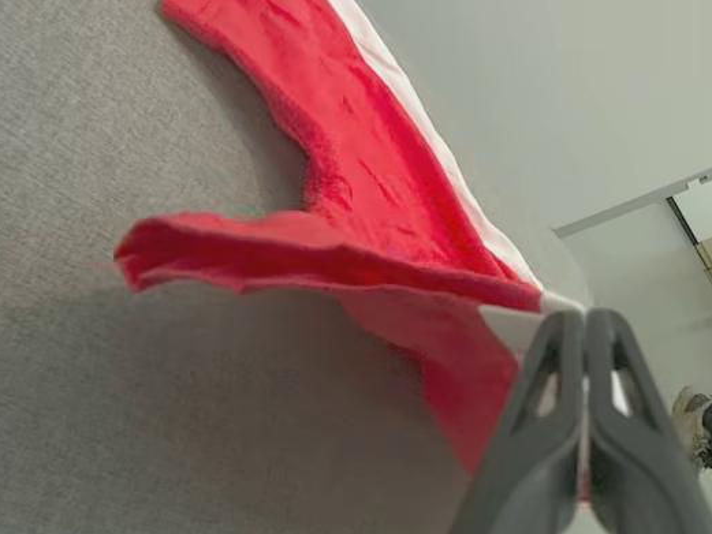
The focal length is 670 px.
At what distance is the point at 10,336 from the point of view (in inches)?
8.64

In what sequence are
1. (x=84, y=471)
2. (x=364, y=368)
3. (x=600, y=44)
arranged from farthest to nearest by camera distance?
(x=600, y=44) → (x=364, y=368) → (x=84, y=471)

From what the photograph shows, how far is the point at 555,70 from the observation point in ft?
2.625

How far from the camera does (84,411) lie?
9.02 inches

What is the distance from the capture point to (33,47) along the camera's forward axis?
24.9 centimetres

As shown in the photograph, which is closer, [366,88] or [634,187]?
[366,88]

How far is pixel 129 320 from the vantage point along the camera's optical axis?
246 mm

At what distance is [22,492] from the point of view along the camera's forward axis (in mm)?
212

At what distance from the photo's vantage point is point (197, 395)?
25.7 cm

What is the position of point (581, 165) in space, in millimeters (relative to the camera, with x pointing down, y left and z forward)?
(-145, -309, 902)

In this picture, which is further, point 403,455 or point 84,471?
point 403,455

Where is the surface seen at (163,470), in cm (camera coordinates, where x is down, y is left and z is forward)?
(6.7, 6.1, 24.2)

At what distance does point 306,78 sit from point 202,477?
0.182m

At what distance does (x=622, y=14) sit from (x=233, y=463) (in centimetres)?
68.5

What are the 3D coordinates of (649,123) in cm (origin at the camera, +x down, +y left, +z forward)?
(-19.4, -38.0, 82.7)

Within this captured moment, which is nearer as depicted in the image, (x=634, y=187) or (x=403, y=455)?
(x=403, y=455)

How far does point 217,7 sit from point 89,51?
69mm

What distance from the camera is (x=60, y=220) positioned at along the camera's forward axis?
0.238 meters

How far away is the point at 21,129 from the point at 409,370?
0.192 m

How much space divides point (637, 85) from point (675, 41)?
0.072 m

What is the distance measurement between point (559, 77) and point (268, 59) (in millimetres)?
579

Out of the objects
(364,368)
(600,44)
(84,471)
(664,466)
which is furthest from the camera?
(600,44)

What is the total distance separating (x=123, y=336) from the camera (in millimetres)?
243
